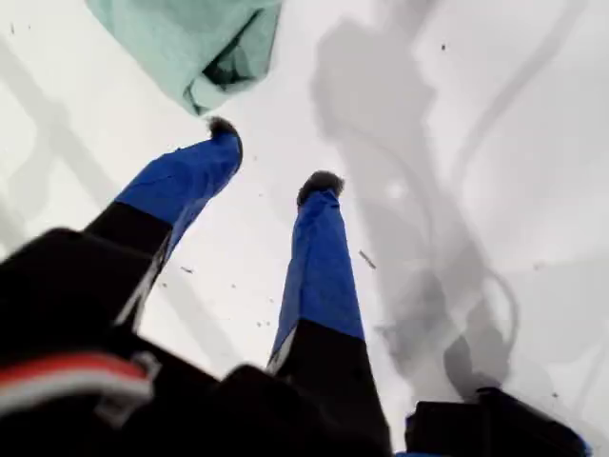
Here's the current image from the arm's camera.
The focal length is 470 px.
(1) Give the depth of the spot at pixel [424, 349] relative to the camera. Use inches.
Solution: 13.5 inches.
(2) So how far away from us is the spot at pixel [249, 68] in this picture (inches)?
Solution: 13.1 inches.
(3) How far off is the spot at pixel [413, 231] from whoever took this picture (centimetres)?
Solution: 31.9 centimetres.
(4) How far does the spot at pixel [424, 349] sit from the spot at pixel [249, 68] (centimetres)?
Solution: 24.0 centimetres.
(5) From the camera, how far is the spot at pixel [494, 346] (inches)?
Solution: 12.6 inches.
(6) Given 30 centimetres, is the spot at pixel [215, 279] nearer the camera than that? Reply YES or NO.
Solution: NO.
